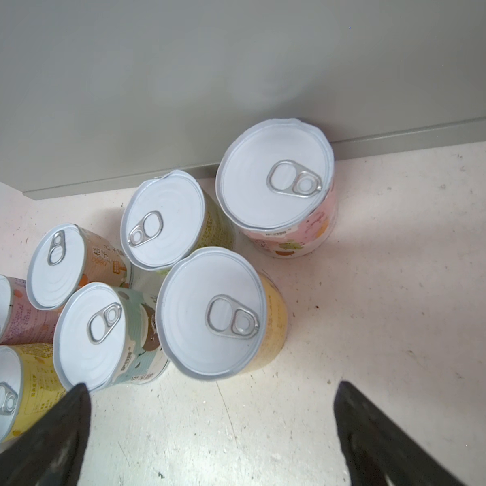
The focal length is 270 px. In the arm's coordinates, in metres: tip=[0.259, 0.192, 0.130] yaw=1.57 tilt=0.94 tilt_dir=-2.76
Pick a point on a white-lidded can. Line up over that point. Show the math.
White-lidded can: at (276, 195)
Spot straight below the gripper: (280, 376)
Gap right in the image ≈ 0.021 m
Gap up in the image ≈ 0.100 m
Image right, in the arm's axes = (cos(yaw), sin(yaw)) = (cos(1.57), sin(1.57)) = (0.001, 1.000)
Image up, in the arm's axes = (-sin(yaw), cos(yaw)) = (-1.000, 0.001)
Move = gap right × image right + gap up × image up = 0.021 × (0.001, 1.000) + 0.100 × (-1.000, 0.001) = (-0.100, 0.021) m
Target = tip + move = (0.259, 0.192) + (-0.100, 0.021) = (0.159, 0.213) m
Distance to move = √((-0.100)² + 0.021²) = 0.102 m
Lined up before the move (within 0.02 m)? 0.102 ≥ 0.02, so no
